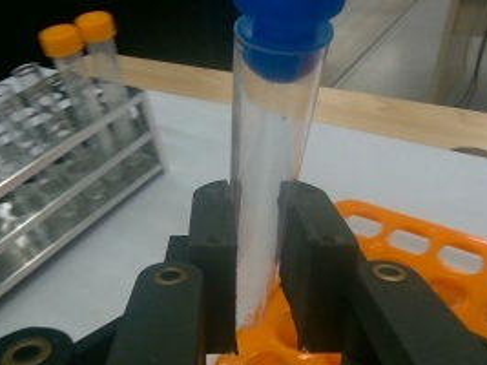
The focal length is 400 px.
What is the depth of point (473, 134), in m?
0.349
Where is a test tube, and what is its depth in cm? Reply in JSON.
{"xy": [285, 81], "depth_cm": 5.7}
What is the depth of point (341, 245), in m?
0.077
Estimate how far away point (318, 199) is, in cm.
9.2
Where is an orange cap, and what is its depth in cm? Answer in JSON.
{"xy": [95, 22], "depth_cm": 23.7}
